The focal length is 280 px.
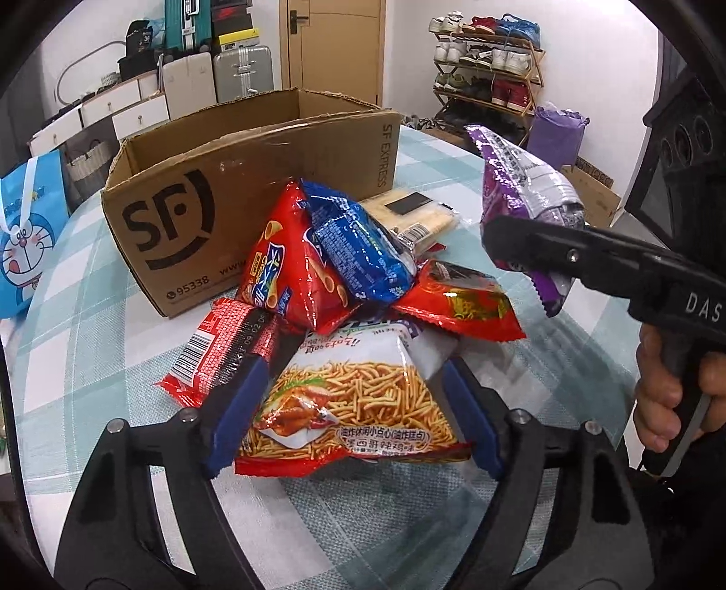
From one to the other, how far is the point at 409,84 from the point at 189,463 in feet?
9.812

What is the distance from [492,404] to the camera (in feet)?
0.252

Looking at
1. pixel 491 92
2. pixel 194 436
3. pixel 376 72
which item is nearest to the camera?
pixel 194 436

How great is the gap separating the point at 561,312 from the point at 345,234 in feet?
0.676

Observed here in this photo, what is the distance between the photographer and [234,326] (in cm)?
15.3

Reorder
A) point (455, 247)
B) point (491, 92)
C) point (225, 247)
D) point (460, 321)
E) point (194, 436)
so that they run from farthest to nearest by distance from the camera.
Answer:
point (491, 92) > point (455, 247) > point (225, 247) > point (460, 321) > point (194, 436)

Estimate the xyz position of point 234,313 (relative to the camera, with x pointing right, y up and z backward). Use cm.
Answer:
(-7.3, -1.7, -15.9)

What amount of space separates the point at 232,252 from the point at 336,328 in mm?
113

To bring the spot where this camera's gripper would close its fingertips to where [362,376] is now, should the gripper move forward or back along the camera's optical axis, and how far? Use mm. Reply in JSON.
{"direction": "back", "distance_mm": 23}

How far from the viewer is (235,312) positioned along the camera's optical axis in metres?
0.159

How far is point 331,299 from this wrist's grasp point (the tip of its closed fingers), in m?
0.032

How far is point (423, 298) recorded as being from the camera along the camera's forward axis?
5.96 inches

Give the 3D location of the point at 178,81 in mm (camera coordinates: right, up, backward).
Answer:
(-1048, 1205, -1068)

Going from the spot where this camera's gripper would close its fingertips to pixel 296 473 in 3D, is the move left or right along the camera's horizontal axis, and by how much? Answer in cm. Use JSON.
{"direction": "left", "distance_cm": 2.3}

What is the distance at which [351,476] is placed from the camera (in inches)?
4.93

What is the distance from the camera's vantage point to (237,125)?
266 millimetres

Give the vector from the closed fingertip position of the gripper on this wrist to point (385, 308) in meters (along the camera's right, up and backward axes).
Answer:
(0.016, 0.023, -0.015)

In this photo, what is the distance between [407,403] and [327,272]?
77 mm

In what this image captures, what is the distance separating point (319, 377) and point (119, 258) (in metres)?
0.310

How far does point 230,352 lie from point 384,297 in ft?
0.296

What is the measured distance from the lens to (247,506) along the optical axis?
0.354 ft

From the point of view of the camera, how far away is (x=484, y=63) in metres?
1.168

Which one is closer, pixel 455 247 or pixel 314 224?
pixel 314 224

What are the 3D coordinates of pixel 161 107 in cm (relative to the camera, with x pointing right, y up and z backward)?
(-117.4, 107.9, -112.5)

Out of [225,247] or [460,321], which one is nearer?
[460,321]

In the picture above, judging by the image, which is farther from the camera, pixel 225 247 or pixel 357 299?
pixel 225 247

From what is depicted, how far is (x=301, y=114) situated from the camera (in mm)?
302
